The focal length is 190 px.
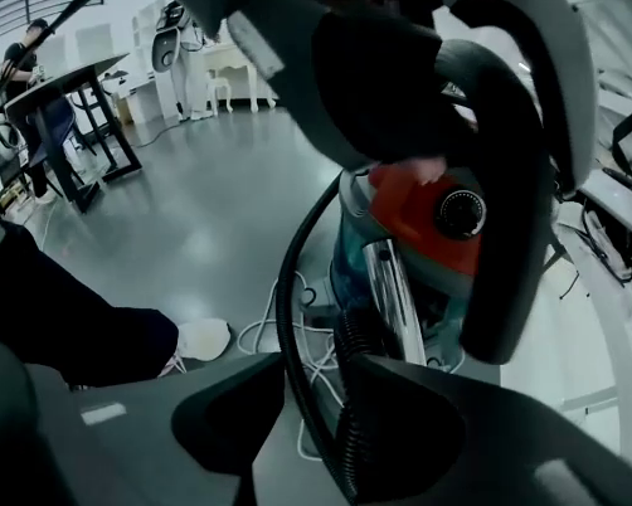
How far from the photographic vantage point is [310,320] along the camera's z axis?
454 mm

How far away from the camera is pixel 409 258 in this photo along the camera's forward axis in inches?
6.94

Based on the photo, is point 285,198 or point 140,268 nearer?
point 140,268

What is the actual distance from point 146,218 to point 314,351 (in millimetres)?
901

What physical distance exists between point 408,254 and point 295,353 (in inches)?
13.29

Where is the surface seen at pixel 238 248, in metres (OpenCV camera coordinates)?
(-0.257, -0.015, 0.609)

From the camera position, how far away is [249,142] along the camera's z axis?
1.263 metres

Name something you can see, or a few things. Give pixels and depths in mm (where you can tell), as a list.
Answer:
- white shoe (202,336): 399 mm
- thin black cable (286,310)
- ribbed hose (354,460)

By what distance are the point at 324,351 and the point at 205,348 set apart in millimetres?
282

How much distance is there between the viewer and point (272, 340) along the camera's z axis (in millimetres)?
431

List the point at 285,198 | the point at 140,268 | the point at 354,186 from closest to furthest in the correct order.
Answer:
1. the point at 354,186
2. the point at 140,268
3. the point at 285,198

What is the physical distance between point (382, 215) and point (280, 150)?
1.224 m

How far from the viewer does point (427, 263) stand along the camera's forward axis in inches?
6.63

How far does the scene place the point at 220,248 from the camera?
0.606 metres

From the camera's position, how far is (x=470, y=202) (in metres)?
0.134

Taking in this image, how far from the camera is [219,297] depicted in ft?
1.618

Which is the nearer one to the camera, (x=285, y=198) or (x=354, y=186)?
(x=354, y=186)

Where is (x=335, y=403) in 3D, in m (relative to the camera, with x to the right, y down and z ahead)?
(0.040, 0.309, 0.330)
